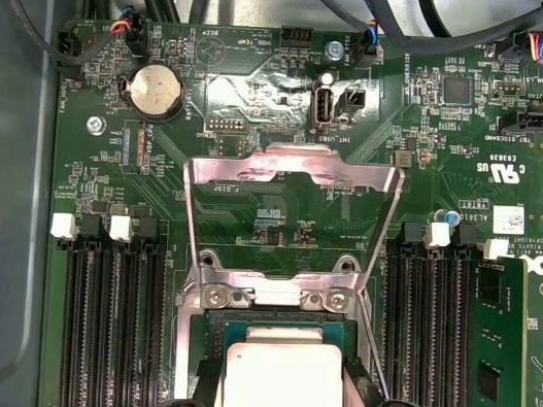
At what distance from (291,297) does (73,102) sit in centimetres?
11.5

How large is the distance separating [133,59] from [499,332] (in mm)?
171

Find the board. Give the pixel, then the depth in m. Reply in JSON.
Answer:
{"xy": [241, 89], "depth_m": 0.165}

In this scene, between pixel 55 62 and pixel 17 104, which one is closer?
pixel 17 104

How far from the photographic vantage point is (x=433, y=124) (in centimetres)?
16.9

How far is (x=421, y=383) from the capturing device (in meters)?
0.160

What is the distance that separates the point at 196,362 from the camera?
6.19 inches

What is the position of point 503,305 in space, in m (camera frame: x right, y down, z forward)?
(0.080, 0.035, 0.143)

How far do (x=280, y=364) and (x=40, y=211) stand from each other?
0.107 metres

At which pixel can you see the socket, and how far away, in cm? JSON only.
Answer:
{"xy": [286, 287], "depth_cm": 15.4}

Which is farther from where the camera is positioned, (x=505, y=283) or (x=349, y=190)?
(x=349, y=190)

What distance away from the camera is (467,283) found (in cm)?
16.0

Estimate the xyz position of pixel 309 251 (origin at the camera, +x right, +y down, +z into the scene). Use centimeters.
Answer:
(1.5, 1.9, 16.3)

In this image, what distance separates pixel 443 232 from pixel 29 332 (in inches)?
6.17

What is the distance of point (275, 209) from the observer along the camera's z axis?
0.536 feet

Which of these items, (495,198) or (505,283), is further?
(495,198)

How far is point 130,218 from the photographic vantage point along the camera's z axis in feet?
0.466

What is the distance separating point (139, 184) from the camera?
160 mm

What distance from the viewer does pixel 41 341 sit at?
6.05 inches
